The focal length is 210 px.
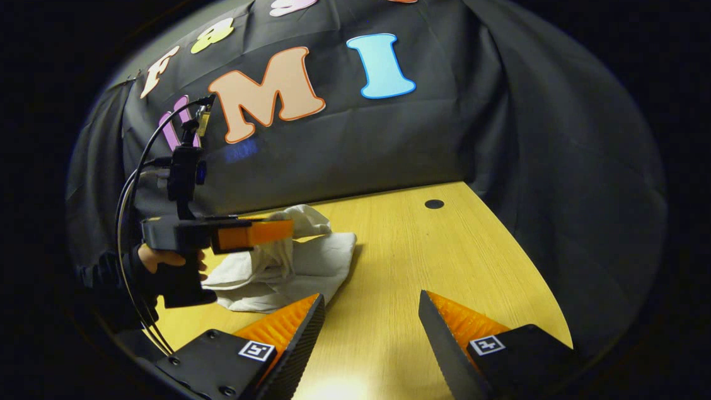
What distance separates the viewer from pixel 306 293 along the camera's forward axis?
0.315m

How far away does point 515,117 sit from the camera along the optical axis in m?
0.462

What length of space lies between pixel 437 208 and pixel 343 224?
0.267 metres

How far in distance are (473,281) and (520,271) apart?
101 mm

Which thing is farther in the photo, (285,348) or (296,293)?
(296,293)

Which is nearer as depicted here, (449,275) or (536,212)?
(449,275)

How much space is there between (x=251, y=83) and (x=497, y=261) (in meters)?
0.886

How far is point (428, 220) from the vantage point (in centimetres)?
48.4

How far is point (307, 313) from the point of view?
0.110 m

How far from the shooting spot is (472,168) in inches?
24.47

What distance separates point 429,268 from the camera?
0.341 meters

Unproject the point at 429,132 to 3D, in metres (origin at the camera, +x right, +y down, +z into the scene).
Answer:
(0.227, -0.243, 0.568)

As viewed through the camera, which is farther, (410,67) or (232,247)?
(410,67)

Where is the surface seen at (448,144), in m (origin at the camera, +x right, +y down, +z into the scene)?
(0.296, -0.209, 0.580)

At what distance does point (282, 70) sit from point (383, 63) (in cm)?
32.4

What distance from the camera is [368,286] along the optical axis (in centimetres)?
33.5

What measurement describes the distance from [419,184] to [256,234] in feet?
1.891

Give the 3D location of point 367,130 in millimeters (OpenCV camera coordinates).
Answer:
(34, -247, 597)

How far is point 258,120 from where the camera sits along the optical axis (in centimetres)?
58.7

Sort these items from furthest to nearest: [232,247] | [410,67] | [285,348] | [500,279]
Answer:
[410,67] → [500,279] → [232,247] → [285,348]

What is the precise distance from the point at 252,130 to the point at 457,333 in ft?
2.515

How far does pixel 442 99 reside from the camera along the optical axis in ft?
1.653

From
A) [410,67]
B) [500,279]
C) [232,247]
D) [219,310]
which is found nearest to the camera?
[232,247]
